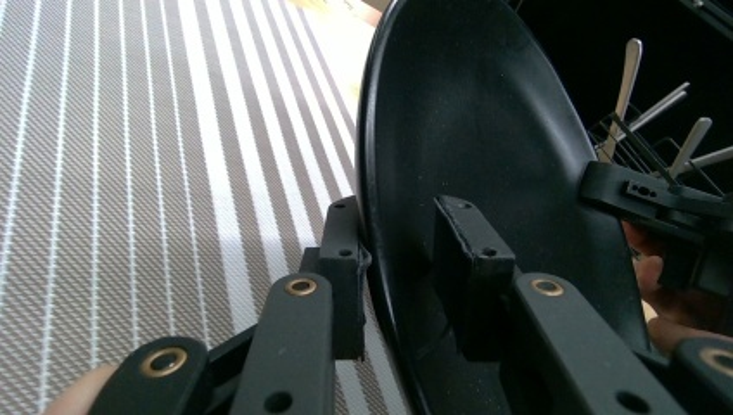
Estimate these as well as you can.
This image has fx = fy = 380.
Say which is nearer to the lens: the spot at (127, 312) or the spot at (324, 182). spot at (127, 312)
Of the spot at (130, 166) and the spot at (593, 21), is the latter farther from the camera? yes
Tell me the distance between the spot at (127, 312) and the spot at (498, 71). [centimetres] Round it. Just the number. 21
Estimate depth: the spot at (306, 49). [centimetres] Round it. Just the number. 36
By what amount is the spot at (320, 101) deeper than the spot at (498, 71)? [centimetres] Round it. Just the number. 11
